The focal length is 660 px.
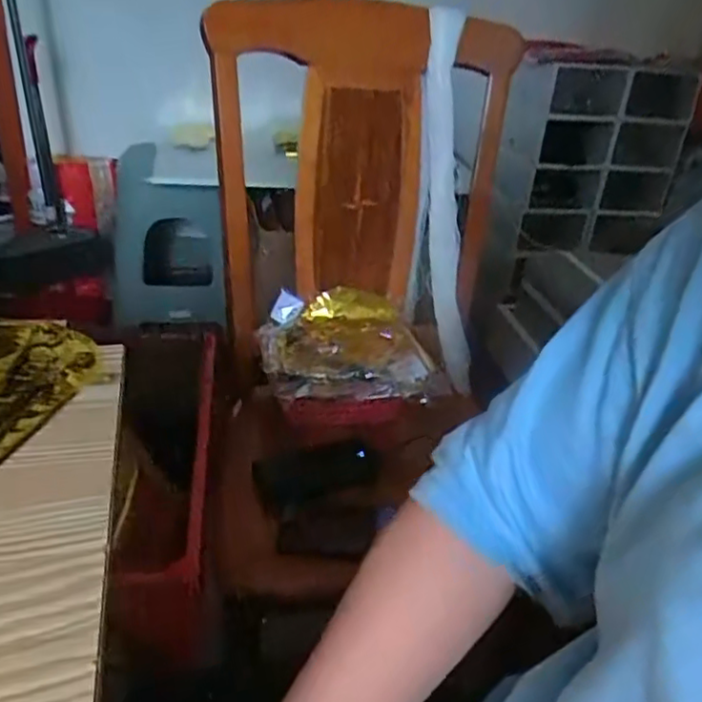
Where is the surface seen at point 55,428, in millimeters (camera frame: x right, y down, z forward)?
(-174, 46, 386)

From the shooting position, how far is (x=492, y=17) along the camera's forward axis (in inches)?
43.06

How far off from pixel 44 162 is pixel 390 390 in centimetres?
129.5

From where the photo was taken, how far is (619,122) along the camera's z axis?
239.2cm

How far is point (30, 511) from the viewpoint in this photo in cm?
32.9

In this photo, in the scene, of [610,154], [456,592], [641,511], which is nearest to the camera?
[641,511]

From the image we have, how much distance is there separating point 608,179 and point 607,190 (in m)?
0.038

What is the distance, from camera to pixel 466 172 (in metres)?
1.138

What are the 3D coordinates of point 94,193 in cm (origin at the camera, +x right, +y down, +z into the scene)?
(-76.0, -46.8, 194.7)

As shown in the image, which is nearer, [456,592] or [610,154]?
[456,592]

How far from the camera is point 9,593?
289 mm

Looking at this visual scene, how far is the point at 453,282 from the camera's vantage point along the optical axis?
114.5 centimetres

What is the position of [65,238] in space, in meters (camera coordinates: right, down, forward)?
(-0.887, -0.348, 2.037)

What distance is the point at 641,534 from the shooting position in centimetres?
24.0

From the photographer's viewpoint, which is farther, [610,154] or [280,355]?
[610,154]

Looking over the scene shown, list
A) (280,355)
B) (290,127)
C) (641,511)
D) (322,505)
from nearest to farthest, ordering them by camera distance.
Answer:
(641,511)
(322,505)
(280,355)
(290,127)

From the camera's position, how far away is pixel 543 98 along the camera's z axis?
216.5 centimetres

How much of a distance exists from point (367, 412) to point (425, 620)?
0.527 m

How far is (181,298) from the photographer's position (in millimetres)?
2343

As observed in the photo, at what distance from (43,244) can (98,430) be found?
1858mm

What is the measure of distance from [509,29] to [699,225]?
1.002 m

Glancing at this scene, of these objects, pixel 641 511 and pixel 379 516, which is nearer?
pixel 641 511

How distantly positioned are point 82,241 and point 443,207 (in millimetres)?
1326
